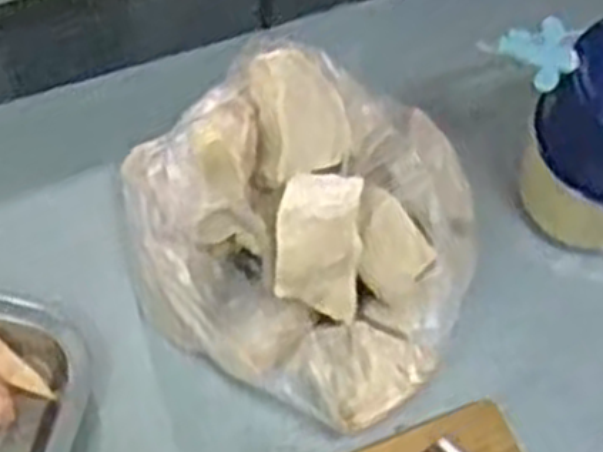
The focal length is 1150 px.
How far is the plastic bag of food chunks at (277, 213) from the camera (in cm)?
59.1
